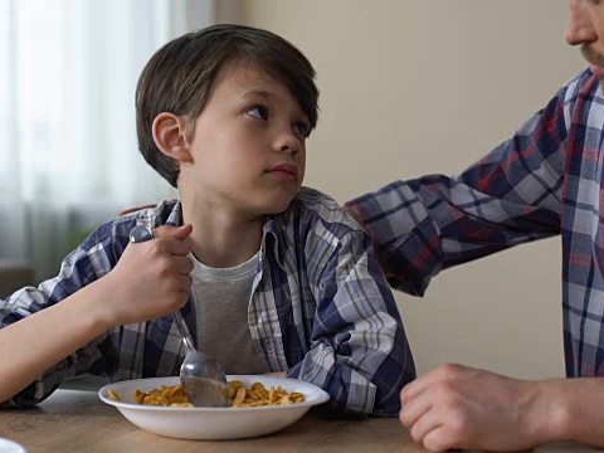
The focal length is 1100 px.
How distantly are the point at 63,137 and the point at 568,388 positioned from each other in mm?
2771

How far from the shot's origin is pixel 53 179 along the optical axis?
3553 millimetres

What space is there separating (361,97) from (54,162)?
4.18ft

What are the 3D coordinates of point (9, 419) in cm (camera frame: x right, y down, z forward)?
(-34, 22, 128)

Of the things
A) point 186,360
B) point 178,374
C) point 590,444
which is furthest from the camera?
point 178,374

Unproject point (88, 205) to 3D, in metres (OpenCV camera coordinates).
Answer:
(-0.72, -0.07, 3.73)

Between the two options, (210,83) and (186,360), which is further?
(210,83)

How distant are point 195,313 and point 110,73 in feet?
8.04

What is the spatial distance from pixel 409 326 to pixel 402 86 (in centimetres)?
93

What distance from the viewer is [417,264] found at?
1688 mm

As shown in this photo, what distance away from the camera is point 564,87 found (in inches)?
64.6

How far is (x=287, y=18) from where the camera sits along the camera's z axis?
169 inches

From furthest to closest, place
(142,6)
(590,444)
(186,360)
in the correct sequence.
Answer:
(142,6) > (186,360) > (590,444)

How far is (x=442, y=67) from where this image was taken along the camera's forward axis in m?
4.16

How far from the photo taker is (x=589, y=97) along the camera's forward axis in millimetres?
1580

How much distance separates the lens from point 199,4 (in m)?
4.21

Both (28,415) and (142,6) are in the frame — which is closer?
(28,415)

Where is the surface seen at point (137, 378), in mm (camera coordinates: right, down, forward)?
(-222, 205, 1495)

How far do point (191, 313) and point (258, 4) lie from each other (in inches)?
118

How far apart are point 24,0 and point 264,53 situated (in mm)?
2059

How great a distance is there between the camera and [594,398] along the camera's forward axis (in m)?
1.06

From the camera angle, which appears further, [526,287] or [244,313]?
[526,287]

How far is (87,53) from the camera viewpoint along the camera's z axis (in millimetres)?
3699
